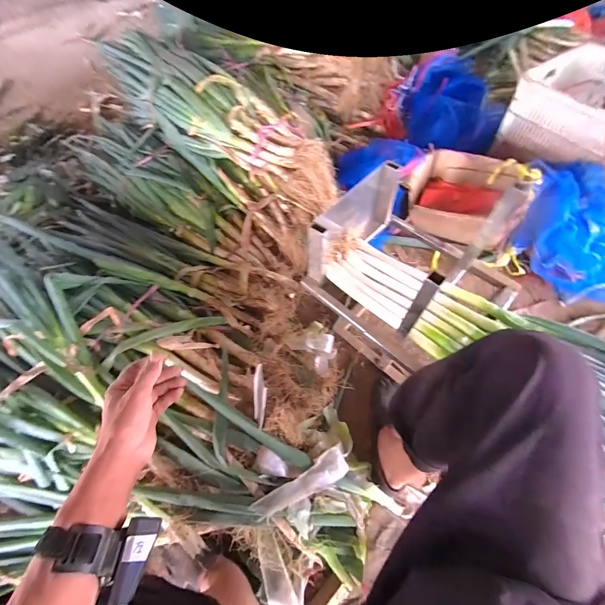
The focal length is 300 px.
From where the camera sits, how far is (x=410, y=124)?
1323 millimetres

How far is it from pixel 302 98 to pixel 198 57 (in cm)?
42.7

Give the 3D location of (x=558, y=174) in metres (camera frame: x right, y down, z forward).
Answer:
(0.819, -0.410, 0.964)

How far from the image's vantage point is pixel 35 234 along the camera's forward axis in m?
1.10

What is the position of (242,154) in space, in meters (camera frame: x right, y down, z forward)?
(-0.196, -0.484, 0.985)

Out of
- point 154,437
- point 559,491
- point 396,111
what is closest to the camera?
point 559,491

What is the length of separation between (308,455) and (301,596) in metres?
0.27

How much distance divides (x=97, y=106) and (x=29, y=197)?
3.745 ft

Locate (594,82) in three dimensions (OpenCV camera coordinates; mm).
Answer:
(1148, -866, 1184)

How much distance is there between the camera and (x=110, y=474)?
0.34m

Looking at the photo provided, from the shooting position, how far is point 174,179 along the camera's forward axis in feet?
3.72

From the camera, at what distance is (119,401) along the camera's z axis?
0.39 m

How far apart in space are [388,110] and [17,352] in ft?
5.31

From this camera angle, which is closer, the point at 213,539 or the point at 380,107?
the point at 213,539

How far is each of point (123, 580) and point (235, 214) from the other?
38.30 inches

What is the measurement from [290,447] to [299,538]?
0.18 metres

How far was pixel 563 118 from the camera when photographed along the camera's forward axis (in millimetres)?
1027

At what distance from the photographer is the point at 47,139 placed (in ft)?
5.83

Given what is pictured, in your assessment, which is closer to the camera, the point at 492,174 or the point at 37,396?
the point at 37,396

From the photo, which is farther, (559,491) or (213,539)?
(213,539)

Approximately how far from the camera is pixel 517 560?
11.82 inches

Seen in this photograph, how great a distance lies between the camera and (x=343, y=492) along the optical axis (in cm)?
68.2

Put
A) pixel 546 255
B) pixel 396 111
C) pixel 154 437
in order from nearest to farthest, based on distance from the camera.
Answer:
pixel 154 437, pixel 546 255, pixel 396 111
